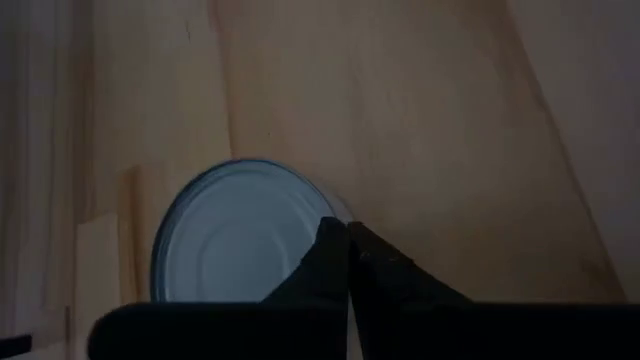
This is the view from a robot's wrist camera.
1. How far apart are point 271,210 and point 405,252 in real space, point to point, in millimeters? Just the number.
53
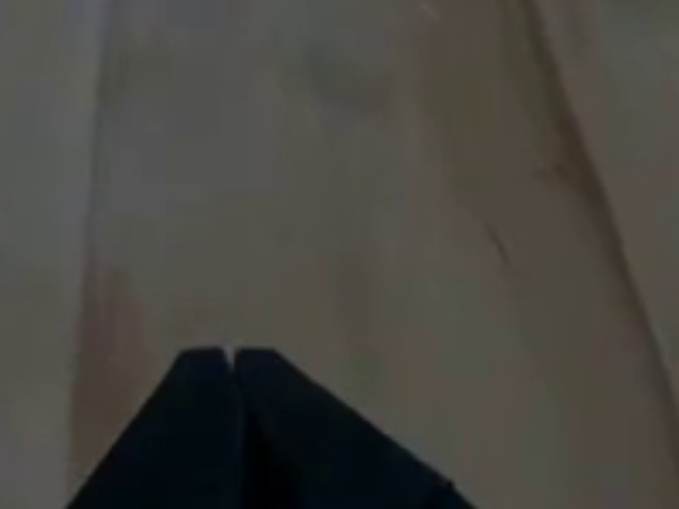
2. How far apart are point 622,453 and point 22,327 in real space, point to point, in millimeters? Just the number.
139
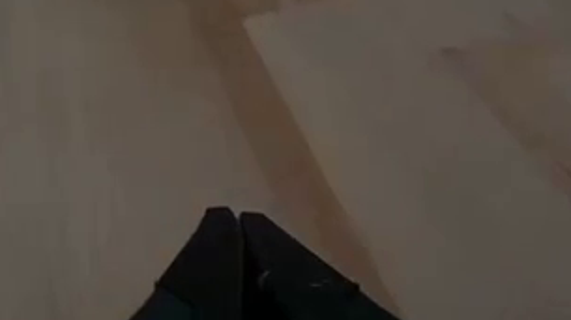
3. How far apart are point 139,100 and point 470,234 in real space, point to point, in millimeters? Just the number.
89
